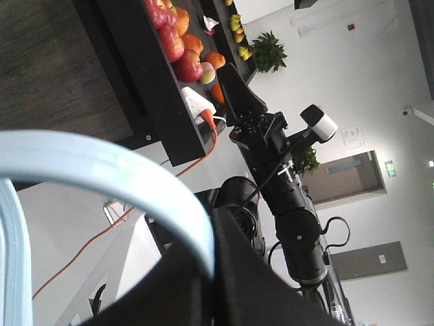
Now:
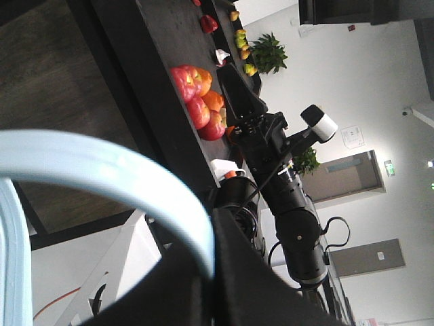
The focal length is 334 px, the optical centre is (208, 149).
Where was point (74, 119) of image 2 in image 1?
[43, 49]
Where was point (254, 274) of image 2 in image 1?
on the gripper
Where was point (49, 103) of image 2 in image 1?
[18, 32]
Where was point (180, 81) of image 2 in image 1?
[151, 4]
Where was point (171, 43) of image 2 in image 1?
out of view
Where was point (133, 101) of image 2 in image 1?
[101, 23]
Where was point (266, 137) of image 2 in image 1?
moved
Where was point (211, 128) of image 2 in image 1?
[187, 65]
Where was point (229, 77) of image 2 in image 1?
moved
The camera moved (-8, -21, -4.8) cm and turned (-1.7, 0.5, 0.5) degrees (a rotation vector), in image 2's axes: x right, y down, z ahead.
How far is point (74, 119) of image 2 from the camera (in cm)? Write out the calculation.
Match in image 1: (43, 49)
Lens distortion: small
Corrected for the turn = (43, 49) rotated by (1.7, -0.5, -0.5) degrees = (37, 39)
Shift in y = 39 - 119 = -80 px
Pixels from centre = 39 - 149 = -110 px
Depth = (focal length · move down - pixels from centre · move ahead) / shift = (334 · (-21) - (-110) · (-4.8)) / (-80) = (-7014 - 528) / (-80) = -7542 / (-80) = 94.3 cm
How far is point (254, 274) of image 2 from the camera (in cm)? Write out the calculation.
Match in image 1: it moves with the camera, so can't triangulate
Depth ≈ 7.7 cm
